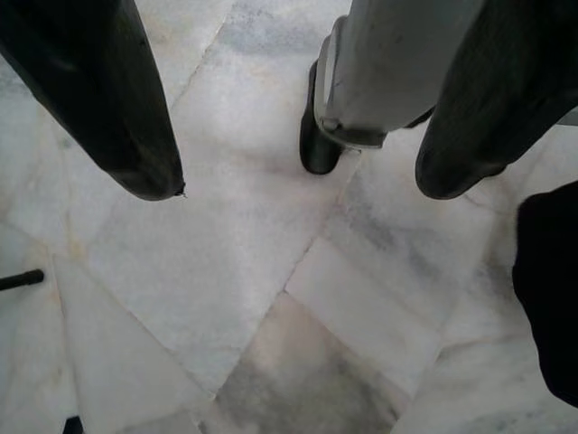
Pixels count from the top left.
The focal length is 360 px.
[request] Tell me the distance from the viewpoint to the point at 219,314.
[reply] 60.7 centimeters
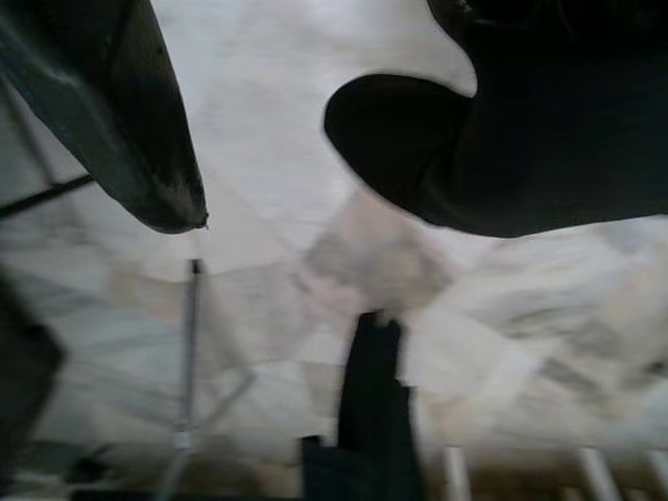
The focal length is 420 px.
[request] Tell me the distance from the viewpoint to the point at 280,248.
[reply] 86.8 centimeters
